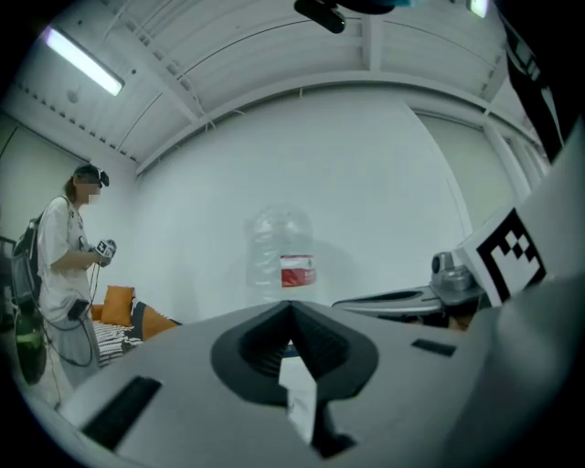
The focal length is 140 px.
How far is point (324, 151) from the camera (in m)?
0.82
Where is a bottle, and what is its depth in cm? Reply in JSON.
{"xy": [281, 260], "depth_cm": 41.7}
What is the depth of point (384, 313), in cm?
8.4
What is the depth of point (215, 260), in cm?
82.9
